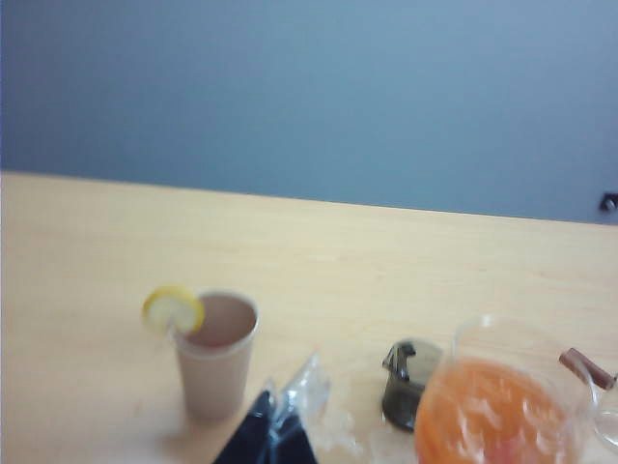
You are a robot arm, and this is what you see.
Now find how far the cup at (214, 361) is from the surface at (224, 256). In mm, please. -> 292
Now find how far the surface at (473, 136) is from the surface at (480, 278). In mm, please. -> 1322
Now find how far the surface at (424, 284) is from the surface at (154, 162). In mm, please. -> 1348
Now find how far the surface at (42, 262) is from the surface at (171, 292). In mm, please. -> 312
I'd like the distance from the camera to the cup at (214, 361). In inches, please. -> 13.2
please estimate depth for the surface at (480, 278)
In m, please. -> 0.633
